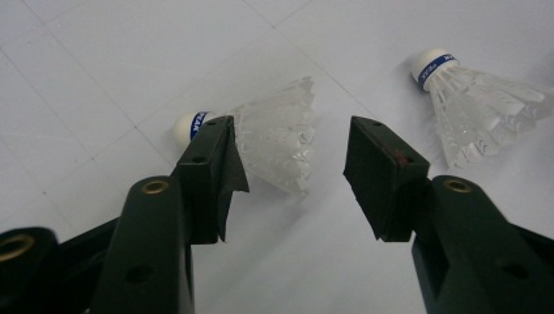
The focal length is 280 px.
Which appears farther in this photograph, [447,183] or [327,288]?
[327,288]

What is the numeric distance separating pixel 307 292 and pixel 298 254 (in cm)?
2.6

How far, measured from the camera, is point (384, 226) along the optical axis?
88 mm

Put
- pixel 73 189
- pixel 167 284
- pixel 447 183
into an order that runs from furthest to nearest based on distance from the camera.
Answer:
pixel 73 189 > pixel 447 183 > pixel 167 284

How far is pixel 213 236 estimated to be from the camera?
0.288 ft

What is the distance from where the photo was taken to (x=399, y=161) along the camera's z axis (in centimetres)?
8.2

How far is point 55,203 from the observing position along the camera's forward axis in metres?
0.160

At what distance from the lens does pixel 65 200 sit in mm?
163

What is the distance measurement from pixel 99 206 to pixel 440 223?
0.177 meters

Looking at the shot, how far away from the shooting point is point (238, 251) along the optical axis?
0.188 metres

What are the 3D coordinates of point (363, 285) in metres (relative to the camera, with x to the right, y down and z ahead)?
(0.065, 0.097, 0.213)

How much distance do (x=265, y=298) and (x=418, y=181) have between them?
5.39 inches

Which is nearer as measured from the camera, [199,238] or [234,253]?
[199,238]

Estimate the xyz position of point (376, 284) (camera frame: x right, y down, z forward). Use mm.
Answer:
(77, 98, 218)

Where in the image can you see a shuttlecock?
(268, 134)

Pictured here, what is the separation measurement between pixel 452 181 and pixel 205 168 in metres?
0.070

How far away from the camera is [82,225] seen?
0.525 feet

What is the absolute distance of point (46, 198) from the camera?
0.160 meters
